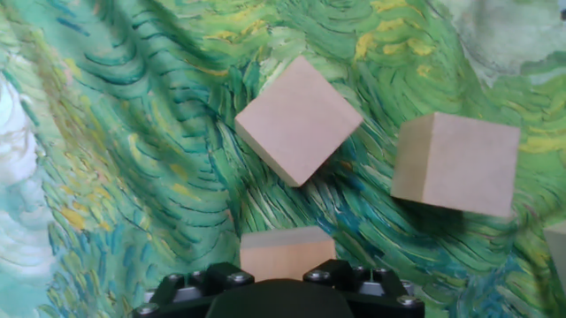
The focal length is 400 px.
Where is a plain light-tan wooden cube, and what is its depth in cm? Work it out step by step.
Pixel: (456, 150)
Edge pixels: (449, 208), (464, 117)
Size in pixels = √((464 − 449)² + (208 − 117)²) = 92 px
Real size ≈ 5.7 cm
Depth = focal length × real size ÷ size in pixels = 400 × 5.7 ÷ 92 = 24.8 cm
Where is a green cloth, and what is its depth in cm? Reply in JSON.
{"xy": [136, 73], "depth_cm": 28.6}
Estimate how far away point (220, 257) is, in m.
0.28
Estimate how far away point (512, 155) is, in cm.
24.9
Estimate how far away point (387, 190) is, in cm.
29.9
